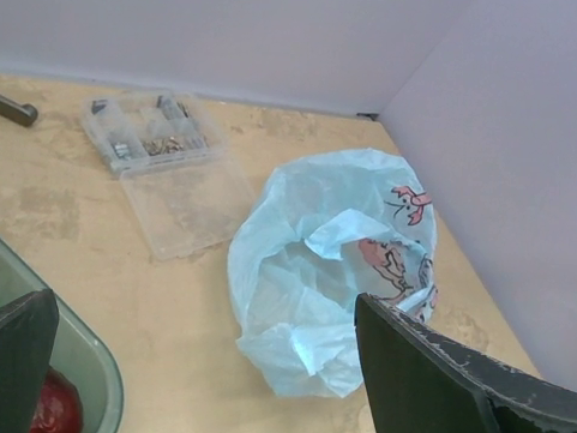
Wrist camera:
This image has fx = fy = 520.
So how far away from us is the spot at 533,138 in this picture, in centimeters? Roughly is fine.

94

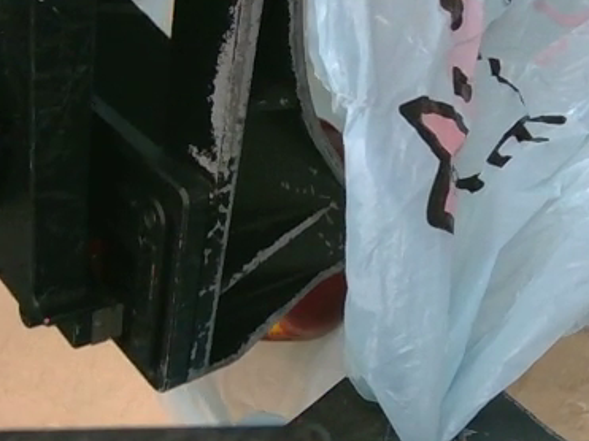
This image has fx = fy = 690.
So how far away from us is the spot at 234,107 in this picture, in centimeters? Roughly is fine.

12

